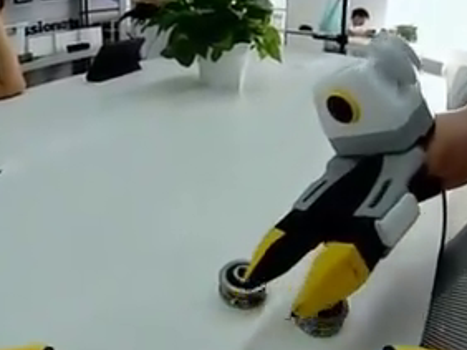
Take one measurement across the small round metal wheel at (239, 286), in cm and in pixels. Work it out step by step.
Real span ≈ 4.3 cm
Edge pixels: (225, 265), (254, 308)
Span in pixels = √((254 - 225)² + (308 - 265)²) = 52 px
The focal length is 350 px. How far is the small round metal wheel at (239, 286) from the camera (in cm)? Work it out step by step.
Distance = focal length · real span / span in pixels = 350 · 4.3 / 52 = 28.9 cm
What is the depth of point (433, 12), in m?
4.07
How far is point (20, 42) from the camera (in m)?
1.87
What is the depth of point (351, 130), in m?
0.24
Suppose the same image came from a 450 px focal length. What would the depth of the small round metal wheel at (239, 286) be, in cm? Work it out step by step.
Distance = focal length · real span / span in pixels = 450 · 4.3 / 52 = 37.2 cm
